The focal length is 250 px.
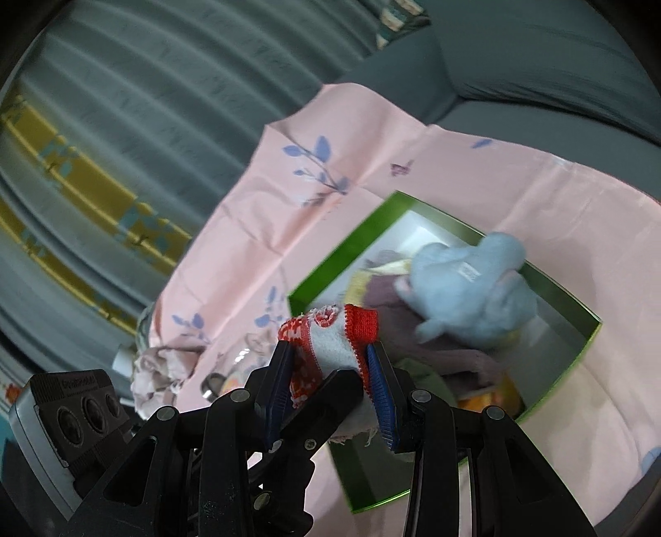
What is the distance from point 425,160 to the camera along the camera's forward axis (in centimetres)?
41.7

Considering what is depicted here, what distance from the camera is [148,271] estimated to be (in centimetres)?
99.4

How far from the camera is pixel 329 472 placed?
0.223 meters

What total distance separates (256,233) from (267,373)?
0.556 m

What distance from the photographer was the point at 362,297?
24.2 cm

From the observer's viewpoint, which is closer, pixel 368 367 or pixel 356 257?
pixel 368 367

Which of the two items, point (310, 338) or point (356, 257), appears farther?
point (356, 257)

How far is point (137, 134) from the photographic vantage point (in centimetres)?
68.9

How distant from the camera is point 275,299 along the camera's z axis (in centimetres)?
51.5

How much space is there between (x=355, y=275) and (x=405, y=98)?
1.661 ft

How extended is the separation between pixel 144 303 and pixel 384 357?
4.215ft

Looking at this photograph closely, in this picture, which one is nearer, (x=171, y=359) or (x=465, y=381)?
(x=465, y=381)

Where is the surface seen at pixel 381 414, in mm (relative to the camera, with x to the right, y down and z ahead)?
(19, 49, 84)

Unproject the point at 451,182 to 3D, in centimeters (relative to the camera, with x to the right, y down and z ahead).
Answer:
(19.0, -15.5, 34.3)

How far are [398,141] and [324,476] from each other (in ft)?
2.058

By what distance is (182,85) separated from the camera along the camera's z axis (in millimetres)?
652

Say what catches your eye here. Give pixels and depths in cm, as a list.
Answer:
- light blue plush toy (471, 289): 13.8 cm

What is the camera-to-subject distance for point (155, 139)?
0.731 m
